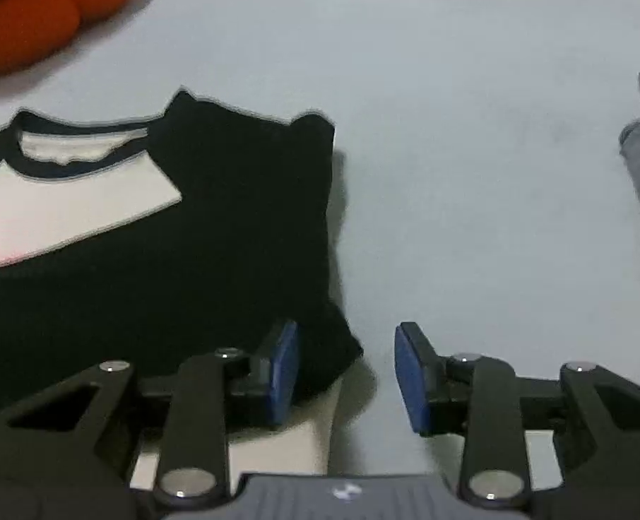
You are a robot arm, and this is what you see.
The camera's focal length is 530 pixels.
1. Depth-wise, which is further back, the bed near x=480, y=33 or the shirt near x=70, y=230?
bed
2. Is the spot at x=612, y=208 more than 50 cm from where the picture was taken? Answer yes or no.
No.
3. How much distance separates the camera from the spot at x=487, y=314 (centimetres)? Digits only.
20.6
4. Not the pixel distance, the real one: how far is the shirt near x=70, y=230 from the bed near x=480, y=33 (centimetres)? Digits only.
33.2
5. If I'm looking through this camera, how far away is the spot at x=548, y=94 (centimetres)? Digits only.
30.4
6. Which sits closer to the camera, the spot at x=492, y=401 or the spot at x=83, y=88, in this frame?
spot at x=492, y=401
